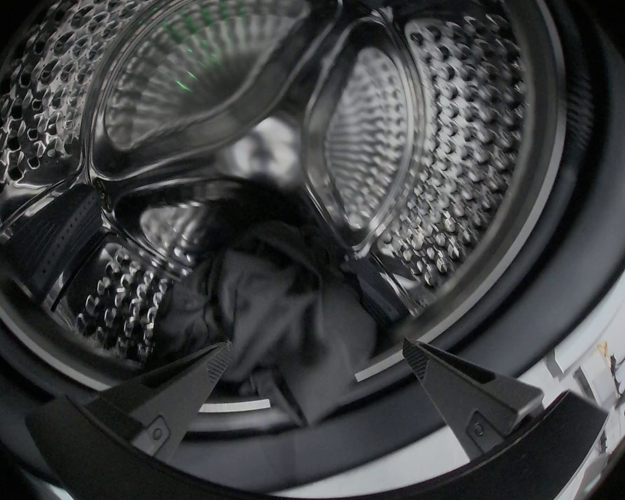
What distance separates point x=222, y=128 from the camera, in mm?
about 161 mm

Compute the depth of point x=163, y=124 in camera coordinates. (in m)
about 0.141 m

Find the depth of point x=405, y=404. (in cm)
about 10.9 cm

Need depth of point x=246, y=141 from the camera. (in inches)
about 7.0 in

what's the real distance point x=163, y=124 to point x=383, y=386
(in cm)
about 33.9 cm

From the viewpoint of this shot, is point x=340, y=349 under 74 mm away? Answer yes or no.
no

